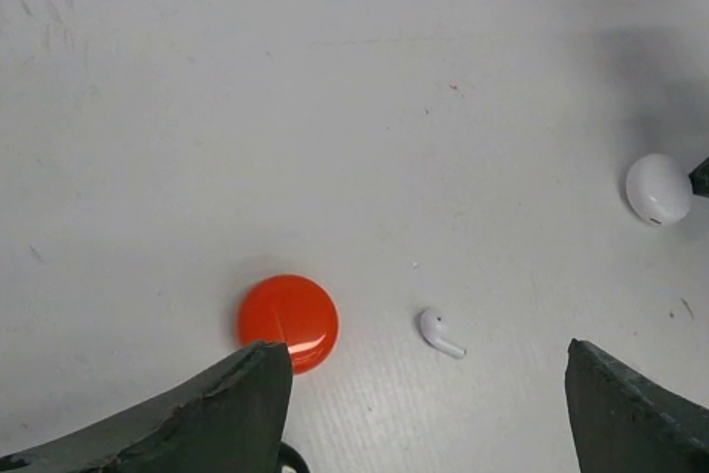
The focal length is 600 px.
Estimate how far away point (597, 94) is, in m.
0.424
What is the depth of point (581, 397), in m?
0.133
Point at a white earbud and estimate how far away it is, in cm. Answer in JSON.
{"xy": [431, 320], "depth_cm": 32.6}
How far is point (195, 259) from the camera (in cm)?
29.4
